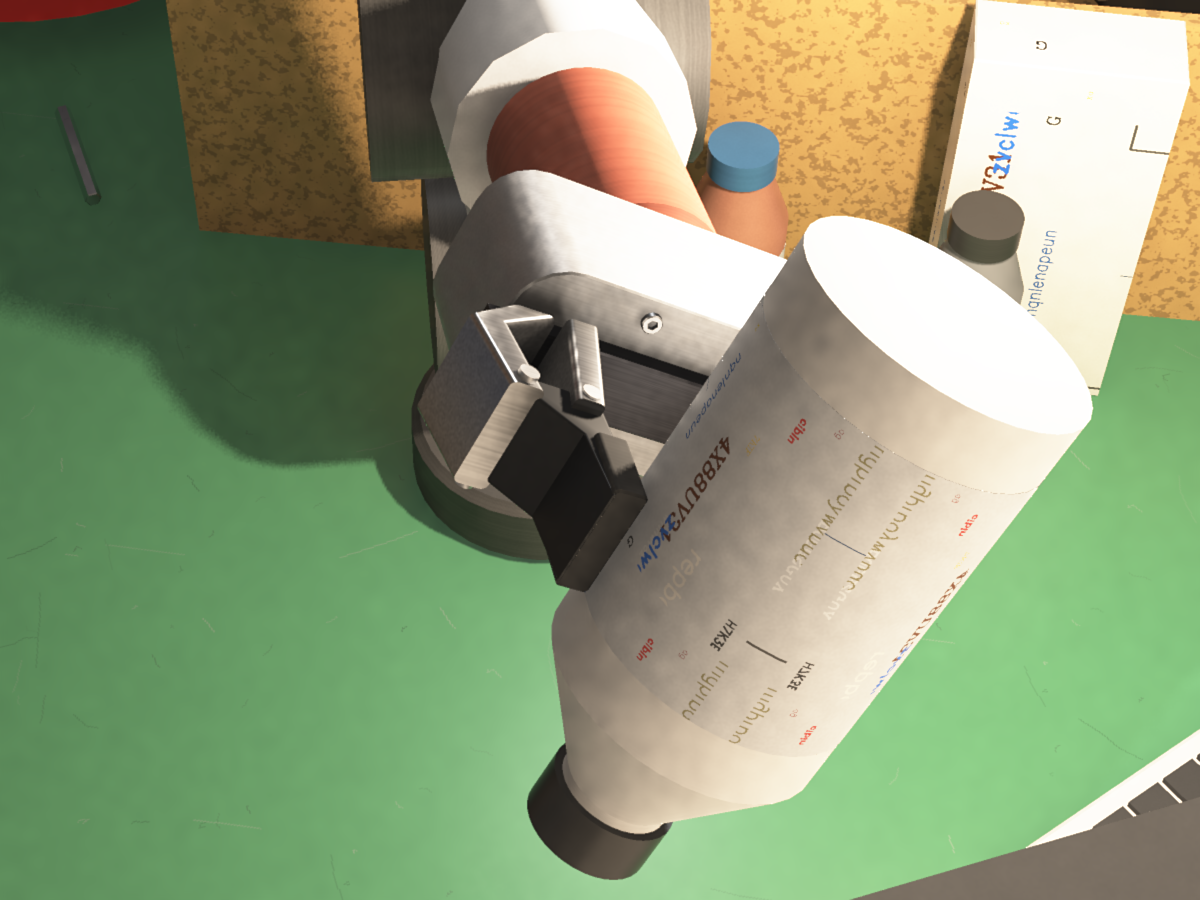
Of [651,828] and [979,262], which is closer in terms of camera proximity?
[651,828]

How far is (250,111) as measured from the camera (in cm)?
101.0

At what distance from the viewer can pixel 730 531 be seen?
420mm

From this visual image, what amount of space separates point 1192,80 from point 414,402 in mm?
360

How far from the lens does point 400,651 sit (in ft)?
2.984

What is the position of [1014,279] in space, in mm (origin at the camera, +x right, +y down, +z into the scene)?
(172, -71, 919)

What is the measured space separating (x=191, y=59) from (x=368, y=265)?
13.1 cm

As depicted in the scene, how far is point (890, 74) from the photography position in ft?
3.142

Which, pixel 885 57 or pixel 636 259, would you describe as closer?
pixel 636 259

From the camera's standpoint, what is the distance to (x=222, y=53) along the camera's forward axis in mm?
986

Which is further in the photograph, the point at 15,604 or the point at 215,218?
the point at 215,218

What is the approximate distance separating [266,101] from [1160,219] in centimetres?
40.9

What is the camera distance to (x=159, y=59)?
1.153 metres

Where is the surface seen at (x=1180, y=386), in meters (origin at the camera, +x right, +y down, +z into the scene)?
(0.268, -0.029, 1.021)

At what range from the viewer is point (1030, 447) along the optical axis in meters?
0.405

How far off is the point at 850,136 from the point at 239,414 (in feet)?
0.985

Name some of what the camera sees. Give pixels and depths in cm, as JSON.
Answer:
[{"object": "bottle", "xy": [797, 537], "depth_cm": 41.4}]

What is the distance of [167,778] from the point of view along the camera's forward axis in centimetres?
86.6
